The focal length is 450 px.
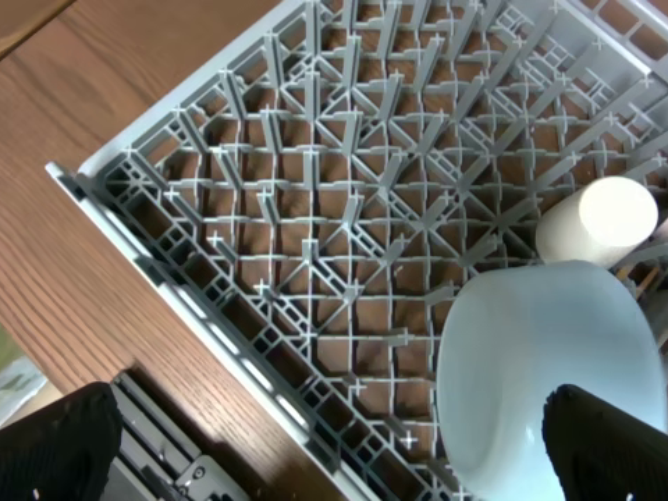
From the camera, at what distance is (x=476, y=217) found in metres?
0.46

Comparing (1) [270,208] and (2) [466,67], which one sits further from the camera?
(2) [466,67]

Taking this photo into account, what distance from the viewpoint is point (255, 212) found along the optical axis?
1.484 ft

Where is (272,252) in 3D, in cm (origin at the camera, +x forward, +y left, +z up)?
(44.2, 6.1, -0.2)

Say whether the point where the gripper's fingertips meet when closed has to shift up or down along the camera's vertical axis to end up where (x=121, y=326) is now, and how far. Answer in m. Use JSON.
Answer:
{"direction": "down", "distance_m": 0.040}

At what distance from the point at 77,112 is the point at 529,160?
0.48 metres

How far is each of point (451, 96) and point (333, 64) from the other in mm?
134

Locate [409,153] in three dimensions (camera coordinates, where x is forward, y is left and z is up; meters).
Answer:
(0.471, -0.079, 0.100)

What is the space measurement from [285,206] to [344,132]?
10.3 centimetres

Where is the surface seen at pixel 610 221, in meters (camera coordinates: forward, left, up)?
(0.343, -0.210, 0.022)

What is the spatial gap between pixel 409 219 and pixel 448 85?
0.516 feet

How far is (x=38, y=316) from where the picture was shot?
0.44m

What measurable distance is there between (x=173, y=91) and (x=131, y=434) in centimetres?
32.9

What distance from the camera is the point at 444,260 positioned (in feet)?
1.46

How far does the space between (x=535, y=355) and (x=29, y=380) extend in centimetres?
137.8

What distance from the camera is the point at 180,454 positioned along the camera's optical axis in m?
0.40

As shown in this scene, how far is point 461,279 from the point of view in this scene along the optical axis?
44.1 centimetres

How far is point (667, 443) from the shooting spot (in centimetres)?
6.7

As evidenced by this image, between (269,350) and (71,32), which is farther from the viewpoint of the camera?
(71,32)

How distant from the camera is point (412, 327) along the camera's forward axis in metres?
0.44

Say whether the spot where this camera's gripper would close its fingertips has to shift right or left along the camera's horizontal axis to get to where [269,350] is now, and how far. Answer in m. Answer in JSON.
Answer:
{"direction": "left", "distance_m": 0.058}

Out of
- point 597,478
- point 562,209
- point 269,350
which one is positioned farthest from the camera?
point 269,350

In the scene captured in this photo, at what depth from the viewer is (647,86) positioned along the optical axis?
46.4cm

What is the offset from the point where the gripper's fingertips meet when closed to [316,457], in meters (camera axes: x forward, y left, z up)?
(0.232, 0.011, -0.116)

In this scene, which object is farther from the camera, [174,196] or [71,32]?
[71,32]

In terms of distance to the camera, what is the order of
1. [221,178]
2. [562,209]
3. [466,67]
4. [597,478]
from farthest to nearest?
[466,67] > [221,178] > [562,209] > [597,478]

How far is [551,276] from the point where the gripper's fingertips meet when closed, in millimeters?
122
